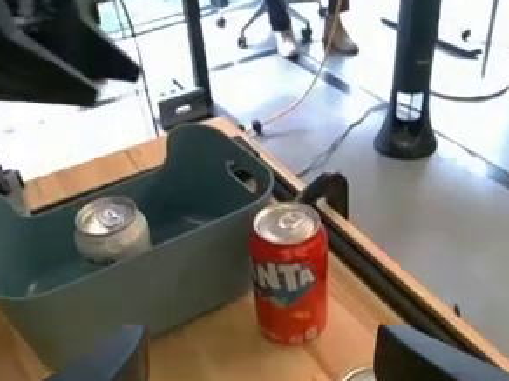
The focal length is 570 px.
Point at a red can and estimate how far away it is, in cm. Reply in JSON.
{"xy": [288, 239], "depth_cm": 44.6}
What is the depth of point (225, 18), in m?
3.47
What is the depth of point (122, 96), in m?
2.97
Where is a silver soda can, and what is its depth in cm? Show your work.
Position in the image: (110, 223)
Edges: (76, 240), (144, 217)
Span in the image = sqrt((144 - 76)^2 + (240 - 217)^2) = 72 px
True span: about 6.3 cm
Distance = focal length * true span / span in the image = 570 * 6.3 / 72 = 49.9 cm
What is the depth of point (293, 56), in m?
3.15
